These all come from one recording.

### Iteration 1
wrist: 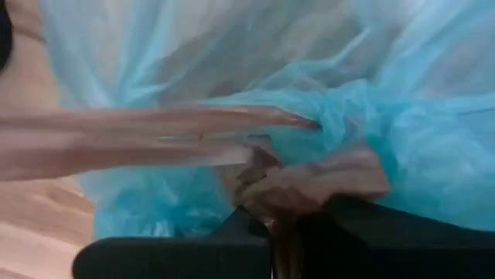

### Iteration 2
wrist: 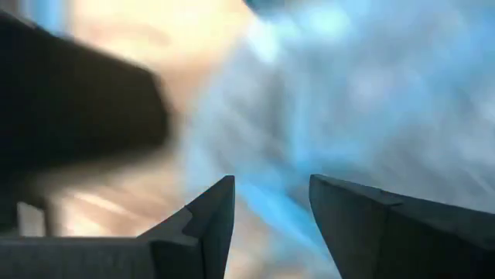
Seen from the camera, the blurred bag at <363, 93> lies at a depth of 24.3cm.
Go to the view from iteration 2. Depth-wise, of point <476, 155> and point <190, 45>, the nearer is point <476, 155>.
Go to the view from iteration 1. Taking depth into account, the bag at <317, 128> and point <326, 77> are 4.1cm apart.
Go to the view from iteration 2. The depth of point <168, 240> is 5.6cm.
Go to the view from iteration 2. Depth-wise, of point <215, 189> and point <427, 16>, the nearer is point <215, 189>.
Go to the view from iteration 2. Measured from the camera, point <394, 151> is 23.5cm away.
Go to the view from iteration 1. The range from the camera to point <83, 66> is 20.6cm.
